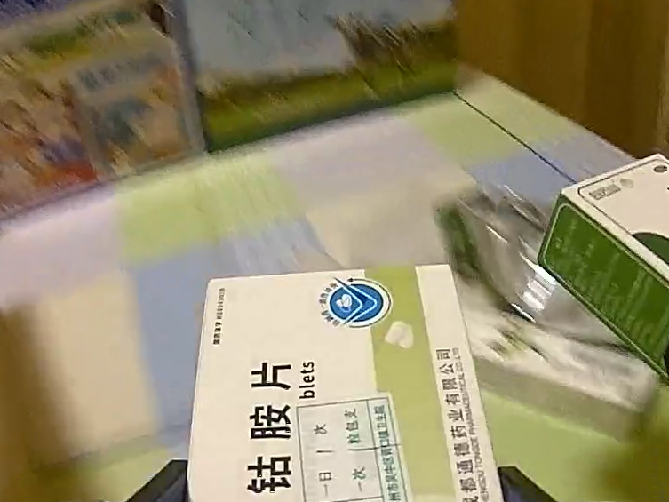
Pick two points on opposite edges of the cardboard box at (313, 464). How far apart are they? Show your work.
Real span ≈ 6.6 cm
Opposite edges: (189, 460), (496, 472)
Span in the image = √((496 − 189)² + (472 − 460)²) = 307 px
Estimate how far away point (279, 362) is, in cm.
15.9
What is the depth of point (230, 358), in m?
0.16
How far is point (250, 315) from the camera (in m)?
0.17
